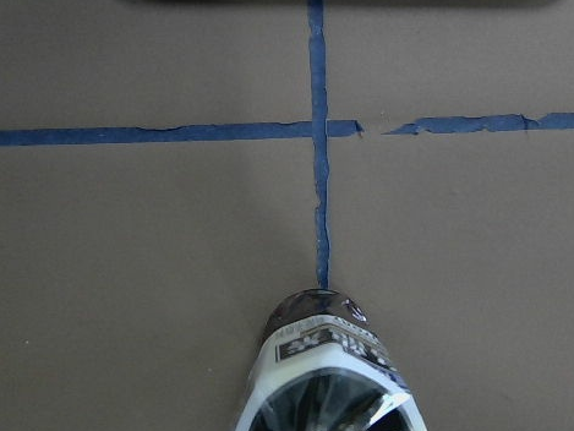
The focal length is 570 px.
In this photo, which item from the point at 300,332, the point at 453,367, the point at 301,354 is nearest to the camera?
the point at 301,354

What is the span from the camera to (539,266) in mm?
343

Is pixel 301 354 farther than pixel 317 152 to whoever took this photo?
No

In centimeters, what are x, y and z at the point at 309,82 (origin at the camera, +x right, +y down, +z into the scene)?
(1.4, -8.2, 34.8)

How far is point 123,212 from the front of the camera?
1.153 ft

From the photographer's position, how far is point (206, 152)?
1.148 ft

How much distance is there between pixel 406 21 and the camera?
346 millimetres

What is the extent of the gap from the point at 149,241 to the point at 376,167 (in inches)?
5.78

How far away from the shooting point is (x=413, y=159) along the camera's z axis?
0.345 meters

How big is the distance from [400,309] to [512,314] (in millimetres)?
67

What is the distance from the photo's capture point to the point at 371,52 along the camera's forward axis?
13.65 inches

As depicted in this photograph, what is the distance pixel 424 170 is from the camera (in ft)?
1.133

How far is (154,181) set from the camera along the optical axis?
0.351 meters

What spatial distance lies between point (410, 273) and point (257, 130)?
129 millimetres

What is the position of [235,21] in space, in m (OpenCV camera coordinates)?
(-0.032, -0.121, 0.350)

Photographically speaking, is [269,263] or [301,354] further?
[269,263]

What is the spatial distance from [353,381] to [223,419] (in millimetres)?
201

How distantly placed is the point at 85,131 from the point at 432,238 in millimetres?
225

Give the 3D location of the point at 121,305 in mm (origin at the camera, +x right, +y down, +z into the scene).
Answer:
(-102, 55, 351)

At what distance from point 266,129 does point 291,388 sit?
0.206 metres

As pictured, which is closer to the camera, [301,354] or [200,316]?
[301,354]

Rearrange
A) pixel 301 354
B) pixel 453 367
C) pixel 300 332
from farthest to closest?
pixel 453 367, pixel 300 332, pixel 301 354

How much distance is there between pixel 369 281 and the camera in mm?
346
